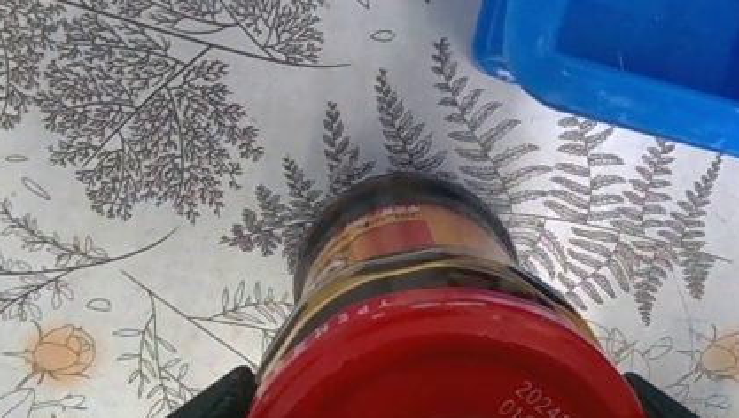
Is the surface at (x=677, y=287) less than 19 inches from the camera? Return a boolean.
true
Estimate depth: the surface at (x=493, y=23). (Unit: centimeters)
21.0 centimeters
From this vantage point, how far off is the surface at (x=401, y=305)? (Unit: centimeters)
10.9 centimeters
